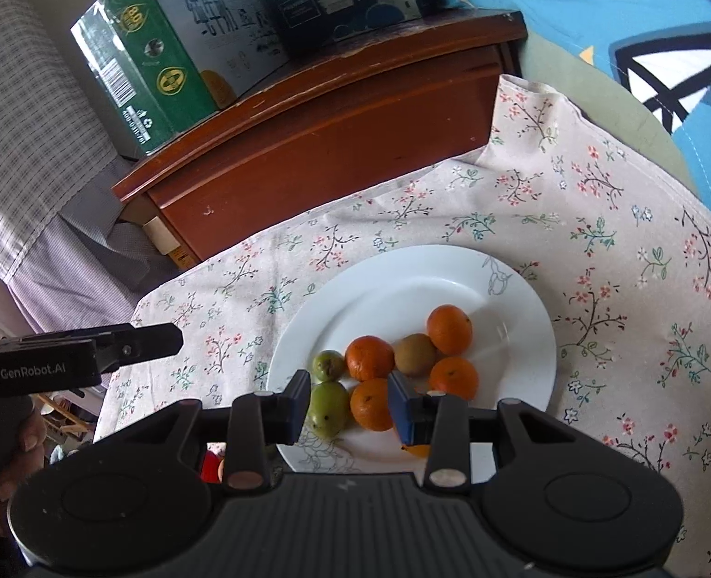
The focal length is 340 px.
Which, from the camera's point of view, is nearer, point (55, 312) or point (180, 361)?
point (180, 361)

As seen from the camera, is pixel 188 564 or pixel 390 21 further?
pixel 390 21

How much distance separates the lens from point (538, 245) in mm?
256

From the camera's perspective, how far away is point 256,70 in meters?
0.377

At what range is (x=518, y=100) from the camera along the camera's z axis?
0.840 ft

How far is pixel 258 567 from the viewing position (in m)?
0.035

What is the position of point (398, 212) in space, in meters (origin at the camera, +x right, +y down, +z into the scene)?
(0.045, -0.081, 0.356)

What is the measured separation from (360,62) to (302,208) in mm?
187

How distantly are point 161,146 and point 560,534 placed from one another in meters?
0.420

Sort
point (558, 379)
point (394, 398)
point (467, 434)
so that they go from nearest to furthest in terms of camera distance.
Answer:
point (467, 434) < point (394, 398) < point (558, 379)

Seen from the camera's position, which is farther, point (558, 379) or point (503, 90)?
point (503, 90)

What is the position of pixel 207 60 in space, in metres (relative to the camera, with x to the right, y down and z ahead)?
(-0.150, -0.236, 0.274)

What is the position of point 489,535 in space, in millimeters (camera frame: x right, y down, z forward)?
(21, 38, 41)

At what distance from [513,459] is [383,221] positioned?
0.969 feet

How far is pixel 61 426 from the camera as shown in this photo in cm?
73.5

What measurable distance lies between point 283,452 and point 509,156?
0.354 m

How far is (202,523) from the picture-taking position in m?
0.041

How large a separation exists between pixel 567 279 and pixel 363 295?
0.549 feet

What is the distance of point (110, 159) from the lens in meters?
0.549

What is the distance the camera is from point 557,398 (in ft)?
0.574

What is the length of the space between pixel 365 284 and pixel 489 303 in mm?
106

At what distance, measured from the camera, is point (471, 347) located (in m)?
0.222

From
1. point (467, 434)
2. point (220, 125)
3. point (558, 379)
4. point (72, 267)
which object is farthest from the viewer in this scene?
point (72, 267)
